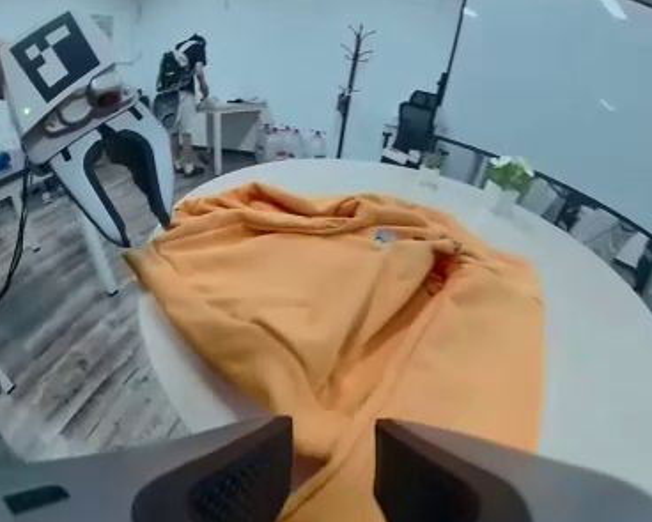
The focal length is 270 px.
Q: For this image, determine the depth of the spot at pixel <114, 379>.
A: 83.2 centimetres
Q: Would the spot at pixel <403, 121> be more than 620 centimetres from the camera in this shot? Write 1 for yes and 0 for no.
A: 0
Q: Please report how much more distance separates the camera from the spot at pixel <160, 158> than from the spot at pixel <374, 377>.
A: 3.9 centimetres
Q: Please identify which of the spot at pixel <169, 177> and the spot at pixel <271, 255> is nearest the camera.
A: the spot at pixel <169, 177>
